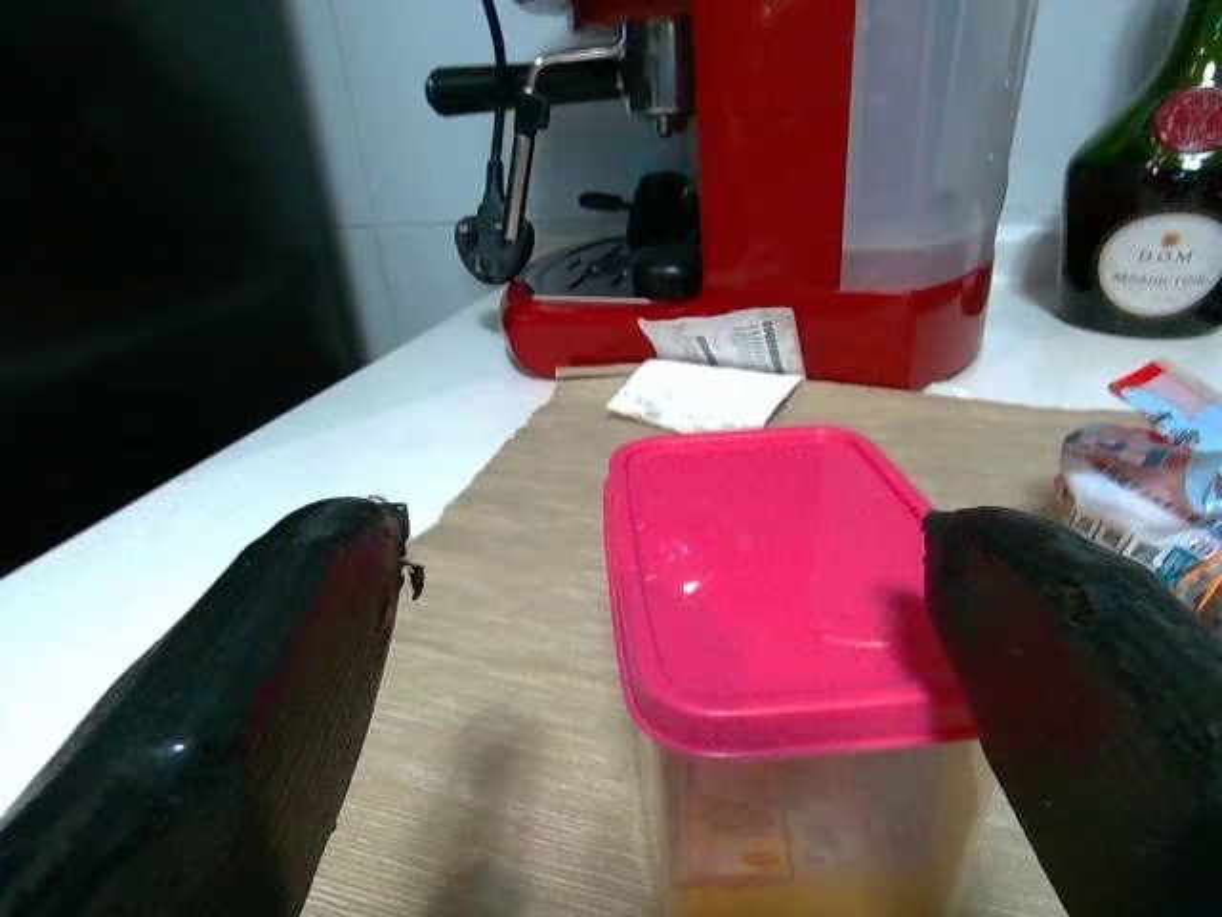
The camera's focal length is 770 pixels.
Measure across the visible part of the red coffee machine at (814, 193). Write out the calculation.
Real size ≈ 27.2 cm
Opposite edges: (485, 193), (1003, 193)
Apparent size = 1003 - 485 = 518 px
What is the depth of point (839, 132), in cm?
32.5
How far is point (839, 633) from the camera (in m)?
0.12
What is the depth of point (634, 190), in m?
0.57
